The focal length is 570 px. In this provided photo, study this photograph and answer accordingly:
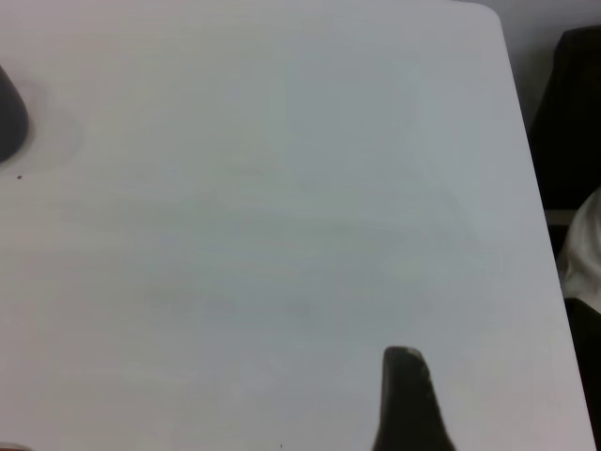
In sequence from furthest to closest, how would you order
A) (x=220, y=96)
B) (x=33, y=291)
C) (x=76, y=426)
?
(x=220, y=96) > (x=33, y=291) > (x=76, y=426)

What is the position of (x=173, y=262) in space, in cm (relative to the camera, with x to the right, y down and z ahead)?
(-11.2, 3.0, 52.4)

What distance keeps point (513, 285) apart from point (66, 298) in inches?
15.91

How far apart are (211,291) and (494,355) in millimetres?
254

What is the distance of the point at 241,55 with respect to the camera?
2.207 ft

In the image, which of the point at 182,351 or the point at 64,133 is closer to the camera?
the point at 182,351

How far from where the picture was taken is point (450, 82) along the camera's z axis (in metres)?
0.676

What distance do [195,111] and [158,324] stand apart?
248 millimetres

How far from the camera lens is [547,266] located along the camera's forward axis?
55.2cm

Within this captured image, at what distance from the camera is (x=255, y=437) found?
1.474 ft

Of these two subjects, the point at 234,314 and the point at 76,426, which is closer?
the point at 76,426

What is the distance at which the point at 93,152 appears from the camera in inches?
22.90

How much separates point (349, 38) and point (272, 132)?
0.599 ft

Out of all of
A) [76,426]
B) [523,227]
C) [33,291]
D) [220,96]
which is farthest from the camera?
[220,96]

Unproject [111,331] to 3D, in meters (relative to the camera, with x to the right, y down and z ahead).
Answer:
(-0.155, 0.085, 0.485)

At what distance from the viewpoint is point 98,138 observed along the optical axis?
1.941 feet

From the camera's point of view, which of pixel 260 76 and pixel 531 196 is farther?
pixel 260 76

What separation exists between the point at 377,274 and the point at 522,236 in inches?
6.16

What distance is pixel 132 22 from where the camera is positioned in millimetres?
688

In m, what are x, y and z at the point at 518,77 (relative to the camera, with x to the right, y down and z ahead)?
(0.362, -0.248, 0.934)

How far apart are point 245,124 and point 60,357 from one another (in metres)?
0.297

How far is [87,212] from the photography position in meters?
0.544

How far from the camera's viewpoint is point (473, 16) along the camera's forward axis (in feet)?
2.437
